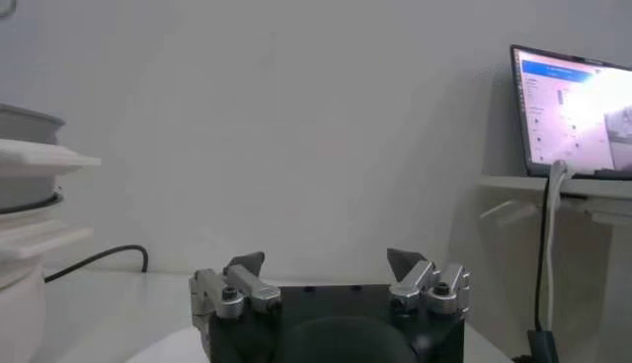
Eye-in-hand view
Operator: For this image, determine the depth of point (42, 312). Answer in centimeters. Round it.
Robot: Approximately 29 centimeters.
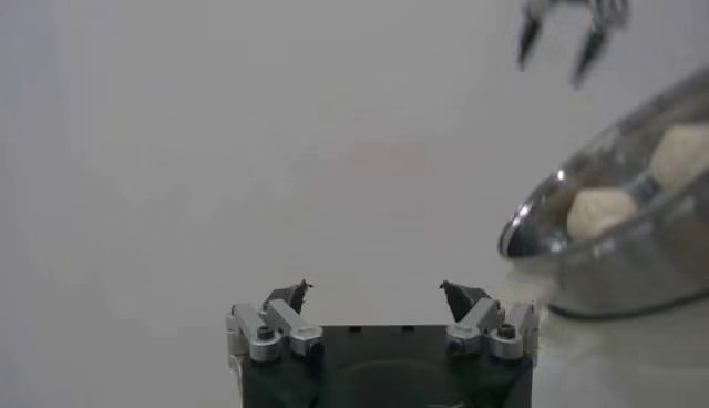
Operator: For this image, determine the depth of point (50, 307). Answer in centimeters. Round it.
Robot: Approximately 67 centimeters.
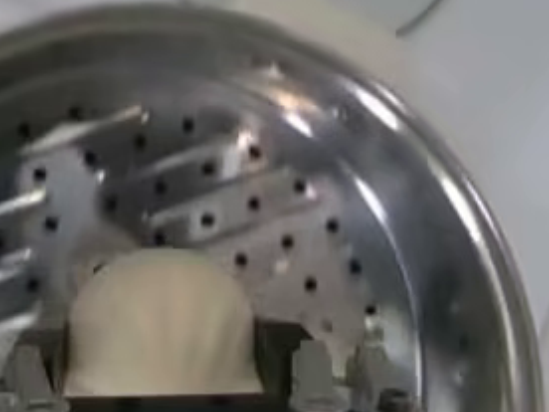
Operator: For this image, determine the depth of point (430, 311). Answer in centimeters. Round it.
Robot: Approximately 31 centimeters.
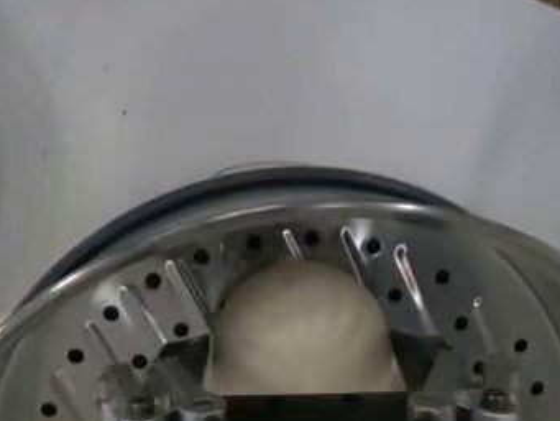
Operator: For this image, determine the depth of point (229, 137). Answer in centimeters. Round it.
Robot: Approximately 36 centimeters.
